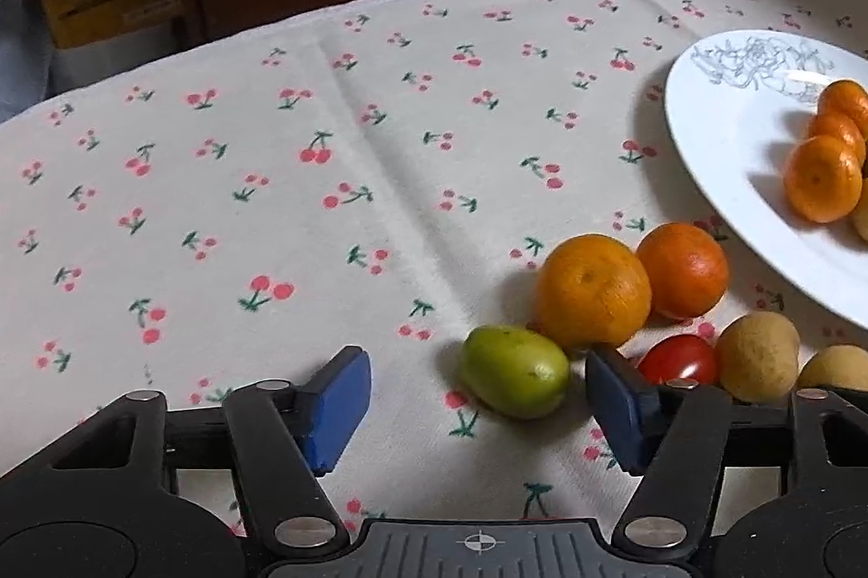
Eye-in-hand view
<question>Measuring each object's horizontal distance from the right edge of the image, which is closer, the green oval fruit at column 509, row 367 or the tan fruit at column 758, row 352?</question>
<answer>The tan fruit.</answer>
<question>After a 90-degree clockwise rotation of the image, is the green oval fruit at column 509, row 367 positioned above or below the tan fruit at column 758, row 352?</question>
<answer>Above.</answer>
